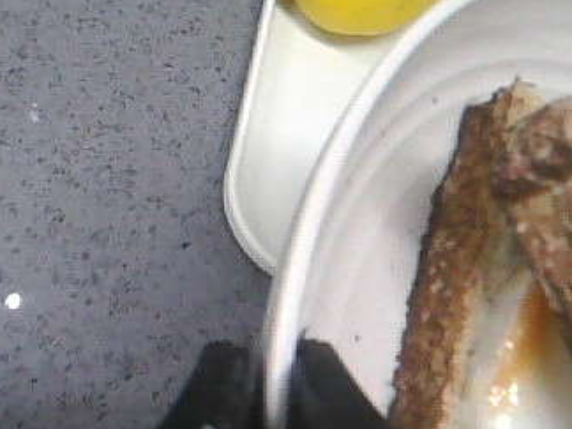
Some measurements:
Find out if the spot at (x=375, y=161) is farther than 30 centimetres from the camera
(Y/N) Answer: N
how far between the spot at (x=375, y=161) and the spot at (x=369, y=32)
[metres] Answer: 0.222 metres
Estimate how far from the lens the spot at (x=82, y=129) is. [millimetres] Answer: 309 millimetres
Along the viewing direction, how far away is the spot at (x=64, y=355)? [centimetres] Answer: 26.9 centimetres
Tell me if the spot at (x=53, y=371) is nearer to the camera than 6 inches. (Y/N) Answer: N
